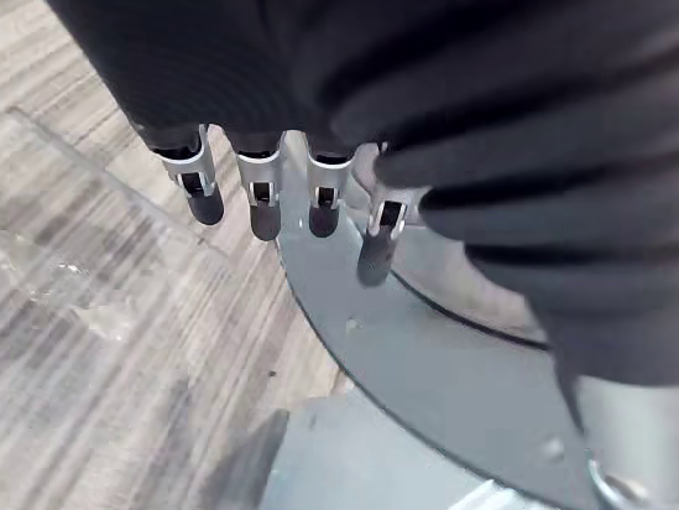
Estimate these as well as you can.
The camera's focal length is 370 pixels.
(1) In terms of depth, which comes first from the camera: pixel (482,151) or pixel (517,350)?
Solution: pixel (482,151)
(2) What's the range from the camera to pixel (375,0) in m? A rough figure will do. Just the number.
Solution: 0.05
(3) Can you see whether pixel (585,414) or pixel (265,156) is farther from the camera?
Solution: pixel (265,156)
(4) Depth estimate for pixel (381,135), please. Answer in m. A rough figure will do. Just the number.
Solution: 0.07
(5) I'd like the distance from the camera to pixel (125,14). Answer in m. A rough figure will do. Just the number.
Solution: 0.06
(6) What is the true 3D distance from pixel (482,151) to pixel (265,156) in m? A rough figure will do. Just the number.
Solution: 0.10
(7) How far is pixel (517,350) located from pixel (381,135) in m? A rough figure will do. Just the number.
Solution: 0.14
